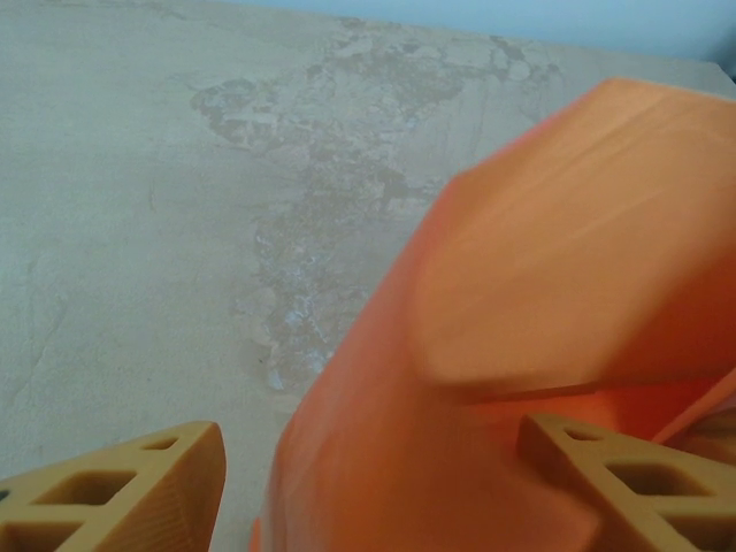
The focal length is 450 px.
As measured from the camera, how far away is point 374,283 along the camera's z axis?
29.0 cm

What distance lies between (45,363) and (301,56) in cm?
31.7

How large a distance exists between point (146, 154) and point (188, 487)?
0.281 metres

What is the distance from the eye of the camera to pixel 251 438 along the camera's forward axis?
0.225 m

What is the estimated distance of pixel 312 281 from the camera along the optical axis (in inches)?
11.05

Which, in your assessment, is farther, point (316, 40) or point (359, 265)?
point (316, 40)

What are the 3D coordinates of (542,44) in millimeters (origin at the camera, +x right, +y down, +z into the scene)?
(208, -266, 517)

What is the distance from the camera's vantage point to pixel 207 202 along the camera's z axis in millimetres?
295

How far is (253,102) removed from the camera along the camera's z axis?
0.355 metres

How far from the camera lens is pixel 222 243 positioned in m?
0.281

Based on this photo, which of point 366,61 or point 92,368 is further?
point 366,61

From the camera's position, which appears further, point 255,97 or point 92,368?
point 255,97

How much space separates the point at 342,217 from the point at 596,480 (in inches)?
10.30

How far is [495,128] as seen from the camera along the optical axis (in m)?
0.409

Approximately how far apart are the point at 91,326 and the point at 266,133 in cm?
18.3

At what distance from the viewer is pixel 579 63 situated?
0.511 m

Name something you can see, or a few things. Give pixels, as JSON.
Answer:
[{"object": "paper", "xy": [518, 299]}]

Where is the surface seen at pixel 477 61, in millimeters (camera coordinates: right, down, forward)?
(119, -220, 463)
